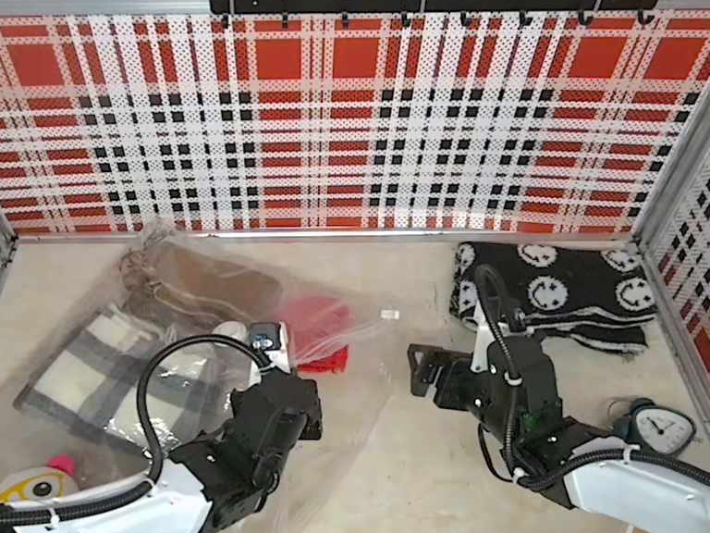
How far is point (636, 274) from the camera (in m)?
1.09
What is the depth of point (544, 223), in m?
1.27
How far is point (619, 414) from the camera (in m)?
0.98
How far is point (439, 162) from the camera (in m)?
1.18
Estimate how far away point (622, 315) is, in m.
1.04
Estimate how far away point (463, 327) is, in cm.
109.4
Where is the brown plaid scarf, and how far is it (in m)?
(161, 276), 1.098 m
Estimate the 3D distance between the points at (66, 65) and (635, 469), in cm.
91.4
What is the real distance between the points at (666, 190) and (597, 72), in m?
0.27
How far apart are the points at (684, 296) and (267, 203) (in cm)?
74.8
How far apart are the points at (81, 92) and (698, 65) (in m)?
0.94
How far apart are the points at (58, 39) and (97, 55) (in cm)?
5.6
